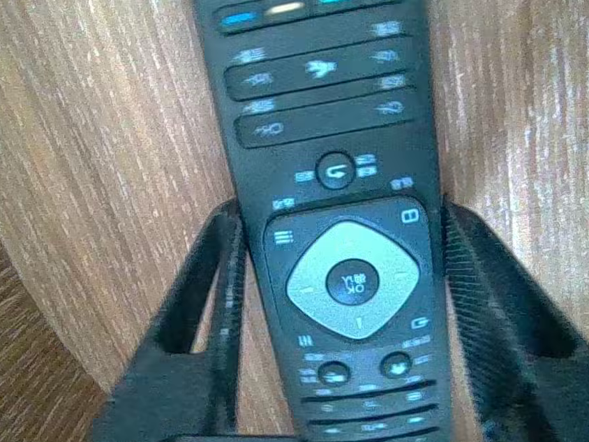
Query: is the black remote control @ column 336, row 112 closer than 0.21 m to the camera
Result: Yes.
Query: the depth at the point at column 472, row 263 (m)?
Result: 0.092 m.
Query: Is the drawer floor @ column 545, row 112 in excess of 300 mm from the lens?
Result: No.
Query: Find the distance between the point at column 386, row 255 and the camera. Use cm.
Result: 10.3 cm.
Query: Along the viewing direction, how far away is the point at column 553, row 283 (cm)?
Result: 12.8 cm.
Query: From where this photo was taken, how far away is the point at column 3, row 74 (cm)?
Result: 11.8 cm.
